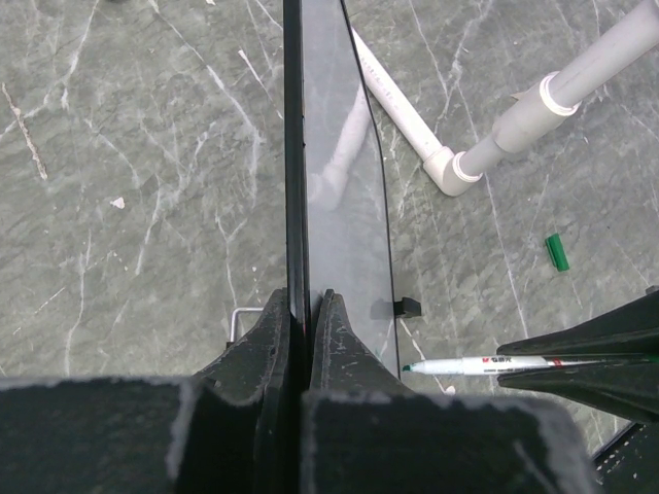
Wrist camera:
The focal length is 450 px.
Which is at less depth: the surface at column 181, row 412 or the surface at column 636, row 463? the surface at column 181, row 412
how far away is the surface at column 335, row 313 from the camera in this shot 116 mm
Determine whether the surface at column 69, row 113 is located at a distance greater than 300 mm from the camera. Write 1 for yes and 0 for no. 1
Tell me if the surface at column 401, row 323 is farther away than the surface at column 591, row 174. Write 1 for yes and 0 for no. 0
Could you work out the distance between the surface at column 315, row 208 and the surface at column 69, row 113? 376 mm
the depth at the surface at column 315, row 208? 149 mm
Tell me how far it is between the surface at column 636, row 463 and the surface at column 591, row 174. 321 mm
